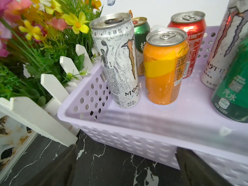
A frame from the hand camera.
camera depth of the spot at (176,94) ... 20 cm.
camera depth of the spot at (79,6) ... 15 cm.
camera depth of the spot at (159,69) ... 16 cm.
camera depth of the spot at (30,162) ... 19 cm.
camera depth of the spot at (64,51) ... 16 cm.
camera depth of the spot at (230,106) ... 15 cm.
